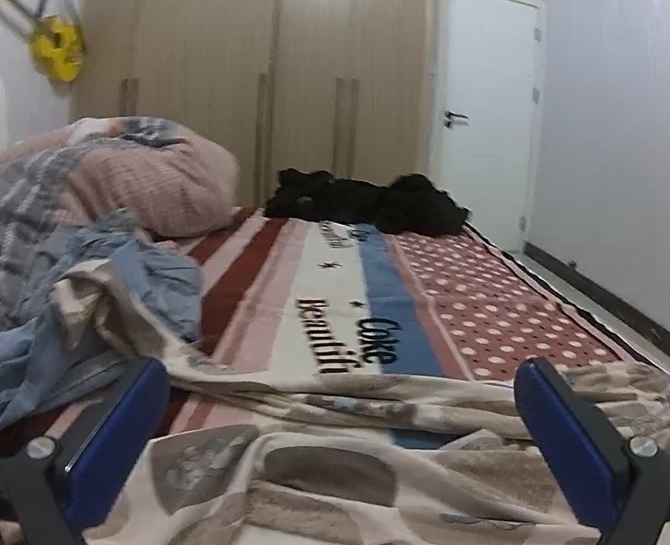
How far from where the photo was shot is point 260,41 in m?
1.951

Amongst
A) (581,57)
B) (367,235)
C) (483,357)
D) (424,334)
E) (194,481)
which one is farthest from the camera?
(581,57)

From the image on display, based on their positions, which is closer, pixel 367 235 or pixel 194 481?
pixel 194 481

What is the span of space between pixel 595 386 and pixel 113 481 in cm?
51.4

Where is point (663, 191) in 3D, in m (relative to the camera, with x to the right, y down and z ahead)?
(1.612, -0.361, 1.499)

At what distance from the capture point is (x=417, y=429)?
0.389m

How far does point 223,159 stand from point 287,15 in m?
1.308

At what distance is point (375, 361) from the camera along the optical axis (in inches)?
20.71

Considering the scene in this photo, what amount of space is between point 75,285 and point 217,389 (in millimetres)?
197

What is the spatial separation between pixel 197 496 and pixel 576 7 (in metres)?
3.113

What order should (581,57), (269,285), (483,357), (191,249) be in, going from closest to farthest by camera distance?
(483,357) → (269,285) → (191,249) → (581,57)

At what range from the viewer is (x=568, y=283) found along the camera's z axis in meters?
2.380

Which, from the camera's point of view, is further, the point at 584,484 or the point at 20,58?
the point at 20,58

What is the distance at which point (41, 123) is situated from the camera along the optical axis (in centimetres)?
174.9

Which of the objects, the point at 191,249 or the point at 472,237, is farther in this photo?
the point at 472,237

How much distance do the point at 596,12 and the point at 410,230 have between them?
212.0cm

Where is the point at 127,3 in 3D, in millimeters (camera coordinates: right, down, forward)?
(-1260, -1566, 1809)

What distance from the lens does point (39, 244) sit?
1.826 feet

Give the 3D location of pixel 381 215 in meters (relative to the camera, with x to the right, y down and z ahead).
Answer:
(0.143, -0.173, 1.239)

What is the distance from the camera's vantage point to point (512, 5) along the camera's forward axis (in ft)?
7.817

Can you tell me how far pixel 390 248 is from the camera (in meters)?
1.048

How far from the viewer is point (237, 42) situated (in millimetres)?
1943

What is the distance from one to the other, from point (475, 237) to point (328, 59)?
1.428m
